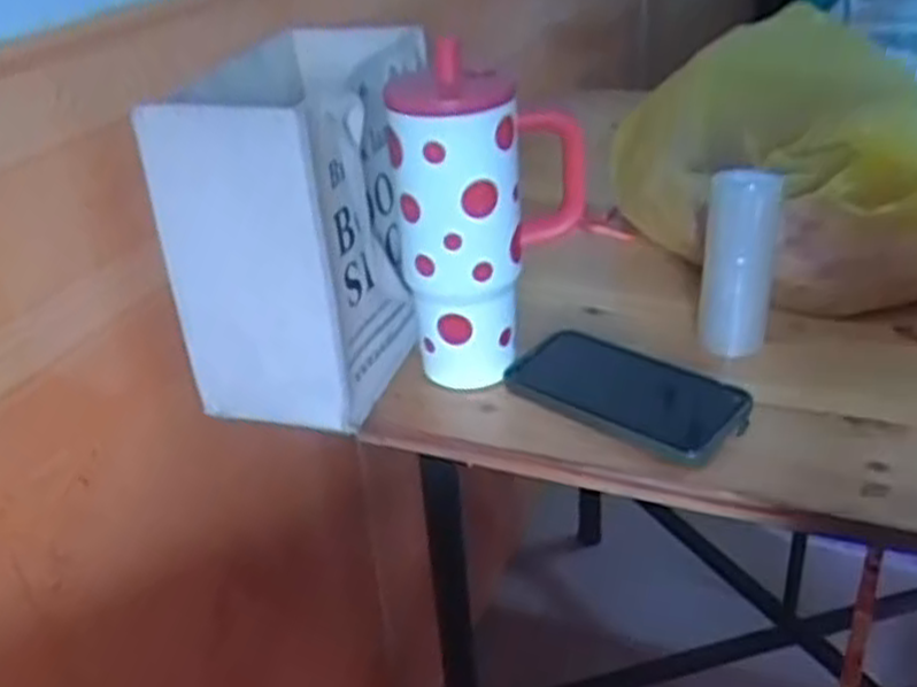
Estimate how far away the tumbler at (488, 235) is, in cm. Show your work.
Edges: (445, 37), (481, 389)
Real size ≈ 24.0 cm
Size in pixels = √((481 - 445)² + (389 - 37)²) = 354 px
Focal length ≈ 920 px
Depth = focal length · real size / size in pixels = 920 · 24.0 / 354 = 62.4 cm
